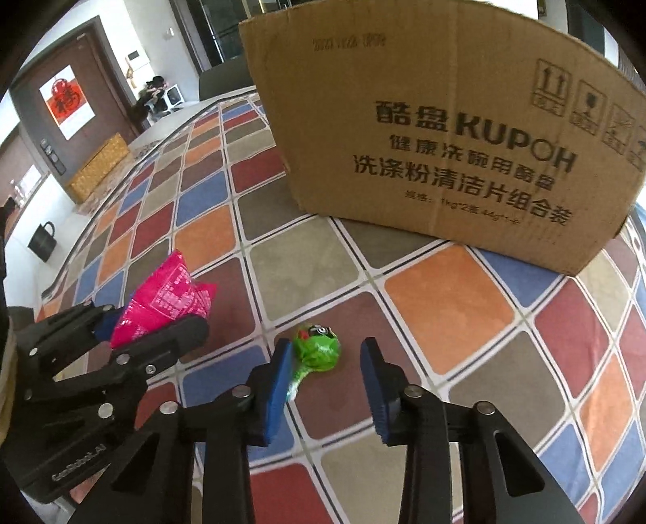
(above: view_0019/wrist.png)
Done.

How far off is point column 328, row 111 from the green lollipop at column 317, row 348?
~4.6 inches.

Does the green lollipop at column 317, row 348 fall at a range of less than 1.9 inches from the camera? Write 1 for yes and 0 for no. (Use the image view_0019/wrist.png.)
0

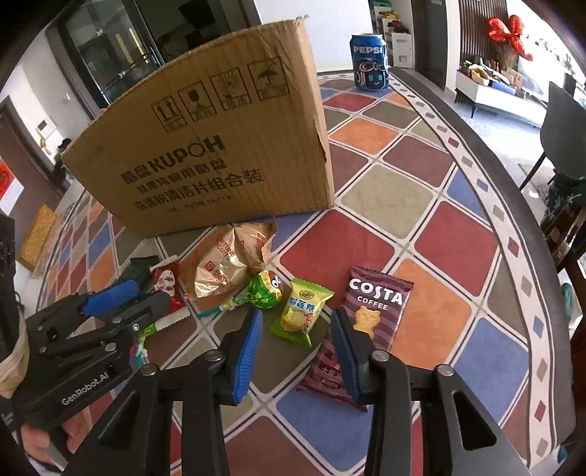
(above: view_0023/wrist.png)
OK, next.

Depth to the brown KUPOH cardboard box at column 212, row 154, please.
~5.2 inches.

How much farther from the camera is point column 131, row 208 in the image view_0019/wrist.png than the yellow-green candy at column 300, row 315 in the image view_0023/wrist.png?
6.3 inches.

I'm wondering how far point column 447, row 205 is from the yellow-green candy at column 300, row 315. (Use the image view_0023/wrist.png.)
~6.2 inches.

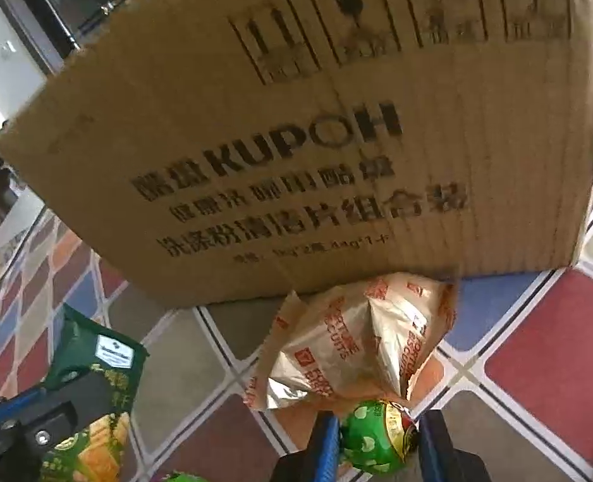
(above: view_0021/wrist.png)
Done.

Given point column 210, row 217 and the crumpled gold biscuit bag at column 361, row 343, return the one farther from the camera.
Point column 210, row 217.

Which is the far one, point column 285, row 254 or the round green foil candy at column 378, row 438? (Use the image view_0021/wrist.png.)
Point column 285, row 254.

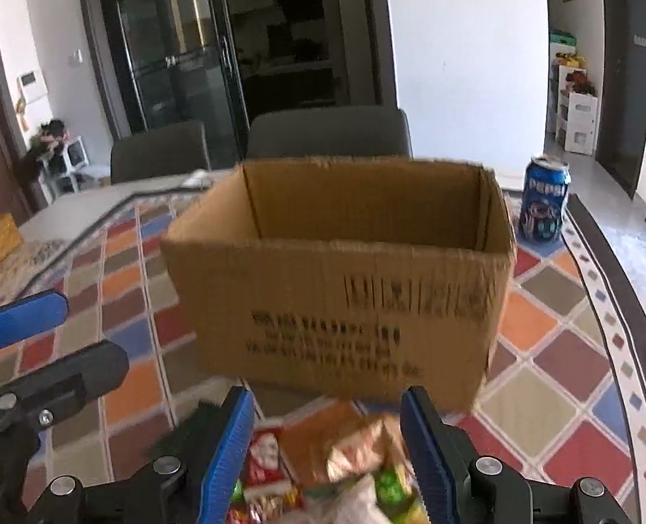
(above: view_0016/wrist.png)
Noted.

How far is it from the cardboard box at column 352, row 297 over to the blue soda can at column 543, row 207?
~13.2 inches.

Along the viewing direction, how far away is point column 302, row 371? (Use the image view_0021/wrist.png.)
~5.2 inches.

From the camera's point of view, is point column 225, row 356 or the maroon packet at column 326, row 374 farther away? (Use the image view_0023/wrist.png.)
The maroon packet at column 326, row 374.

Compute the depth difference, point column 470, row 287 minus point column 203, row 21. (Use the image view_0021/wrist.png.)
~2.5 inches.

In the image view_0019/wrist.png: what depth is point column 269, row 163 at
~10.0 inches.

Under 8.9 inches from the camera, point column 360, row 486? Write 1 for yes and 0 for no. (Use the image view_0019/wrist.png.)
1

